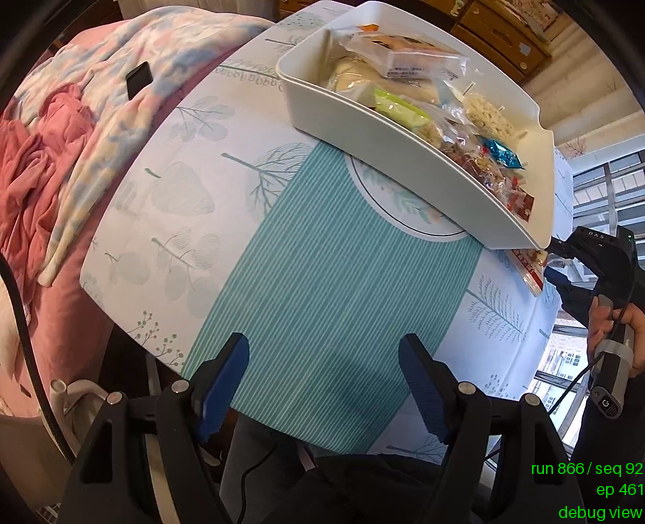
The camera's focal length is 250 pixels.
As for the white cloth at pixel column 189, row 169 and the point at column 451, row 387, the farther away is the white cloth at pixel column 189, row 169.
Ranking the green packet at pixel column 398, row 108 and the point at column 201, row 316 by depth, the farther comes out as the point at column 201, row 316.
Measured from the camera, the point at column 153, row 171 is 22.6 centimeters away.
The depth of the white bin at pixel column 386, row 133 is 17.4 centimeters.
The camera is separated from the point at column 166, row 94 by 33.2 centimeters.
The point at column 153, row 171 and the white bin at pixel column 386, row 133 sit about 25.6 centimeters from each other.
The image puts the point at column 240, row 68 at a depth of 24.1 centimeters.
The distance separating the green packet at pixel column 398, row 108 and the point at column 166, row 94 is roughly 47.7 centimeters.
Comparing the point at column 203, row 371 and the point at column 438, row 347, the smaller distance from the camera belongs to the point at column 203, row 371.
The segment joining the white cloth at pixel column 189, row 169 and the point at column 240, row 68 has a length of 17.1 centimeters.
